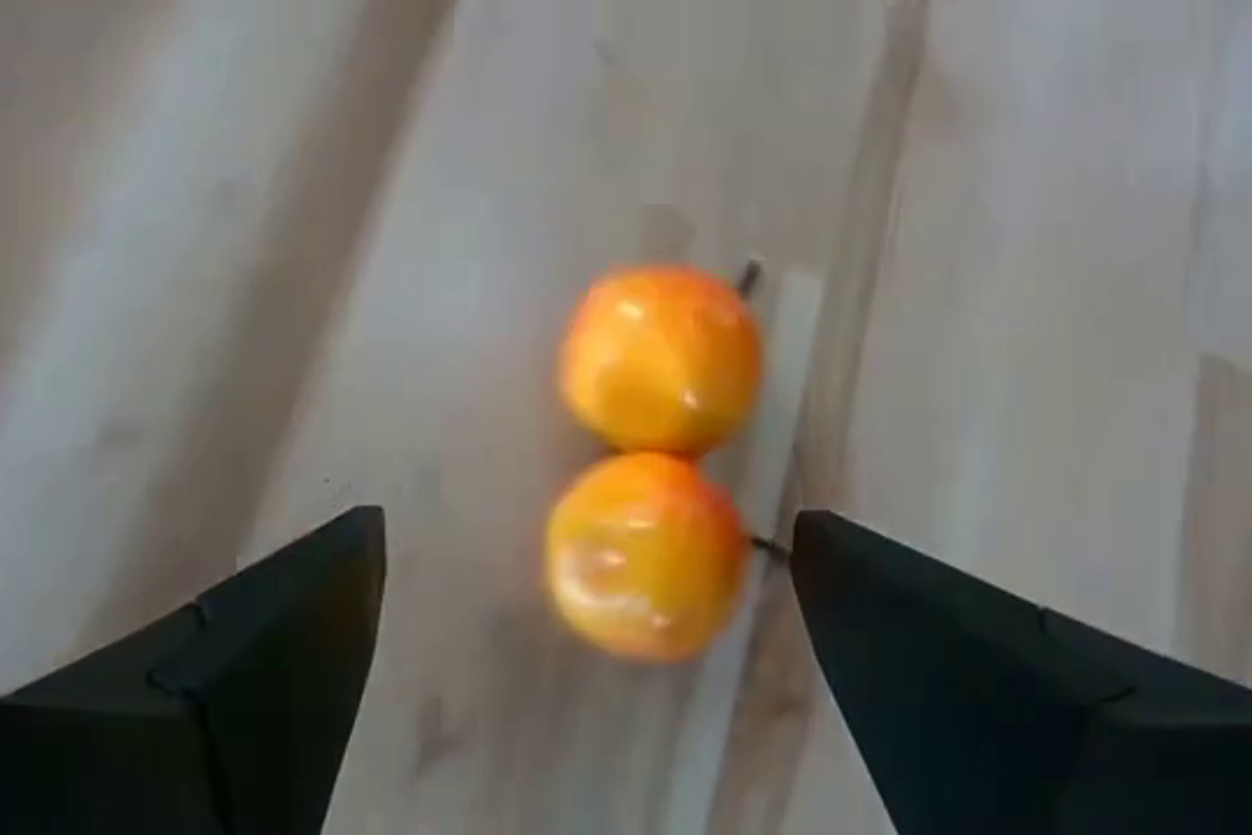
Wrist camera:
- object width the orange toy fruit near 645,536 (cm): 2.9
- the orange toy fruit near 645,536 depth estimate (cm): 10.8
